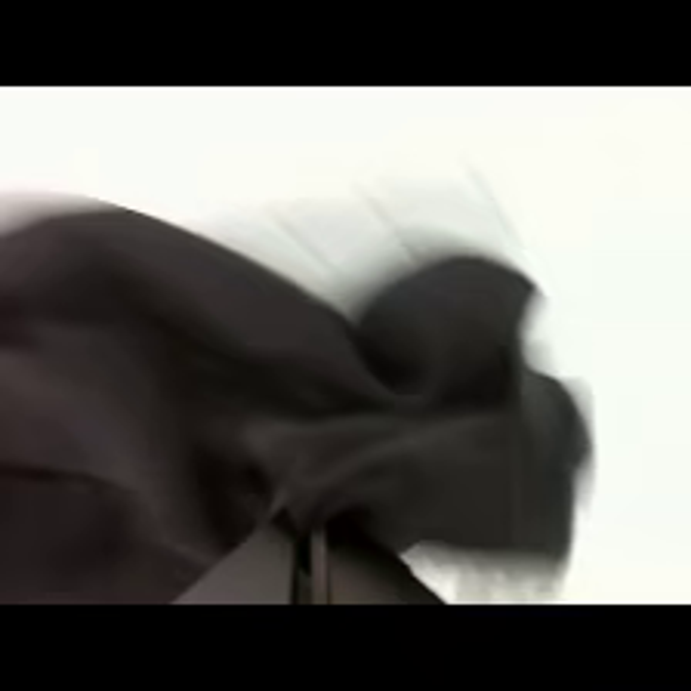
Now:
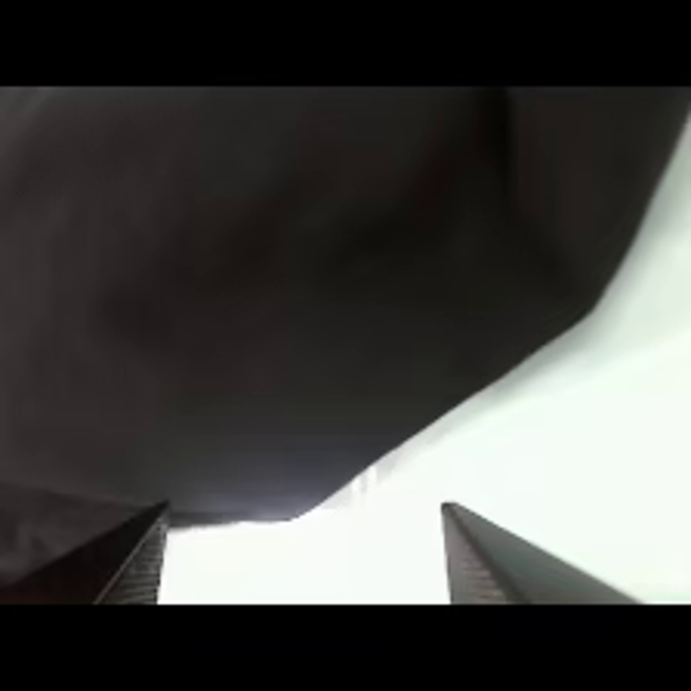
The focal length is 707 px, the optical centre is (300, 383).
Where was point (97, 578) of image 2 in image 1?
on the gripper
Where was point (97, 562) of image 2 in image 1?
on the gripper
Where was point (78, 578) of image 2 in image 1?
on the gripper
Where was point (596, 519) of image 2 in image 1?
out of view
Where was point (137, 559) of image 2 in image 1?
on the gripper
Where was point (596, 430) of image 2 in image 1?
out of view
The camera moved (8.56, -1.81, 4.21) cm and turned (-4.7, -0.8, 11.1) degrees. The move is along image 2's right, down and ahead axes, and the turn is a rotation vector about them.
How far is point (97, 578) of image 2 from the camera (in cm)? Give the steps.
Match in image 1: it moves with the camera, so can't triangulate
Estimated depth ~ 14.3 cm
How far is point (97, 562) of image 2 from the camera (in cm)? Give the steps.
Match in image 1: it moves with the camera, so can't triangulate
Estimated depth ~ 15.0 cm
